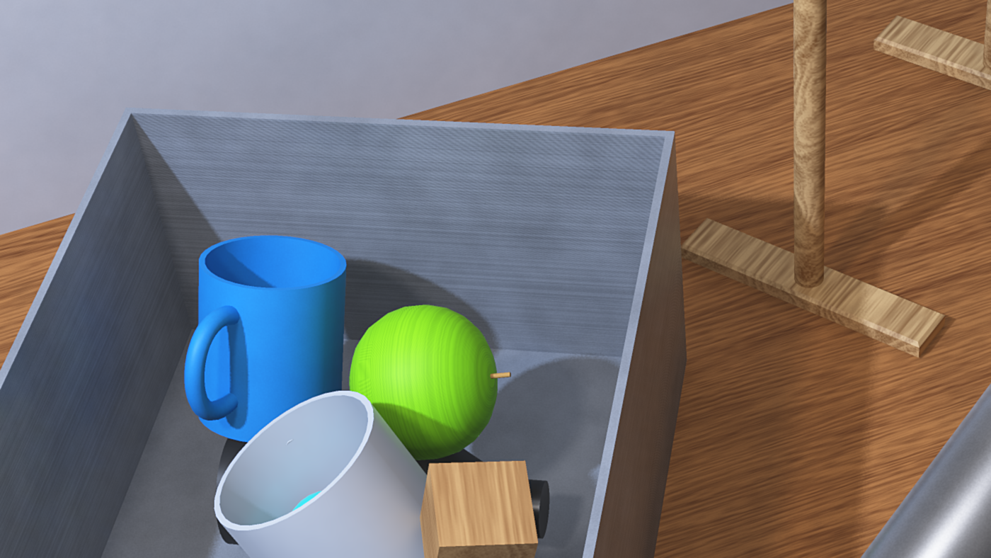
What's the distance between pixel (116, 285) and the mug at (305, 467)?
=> 17.3 centimeters
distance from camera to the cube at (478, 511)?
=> 94.1 centimeters
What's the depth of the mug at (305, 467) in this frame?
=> 104.3 centimeters
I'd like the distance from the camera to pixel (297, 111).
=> 136.2 centimeters
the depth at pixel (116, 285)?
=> 114.2 centimeters
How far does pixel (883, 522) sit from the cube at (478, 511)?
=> 27.2 centimeters
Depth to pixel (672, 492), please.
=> 114.0 centimeters
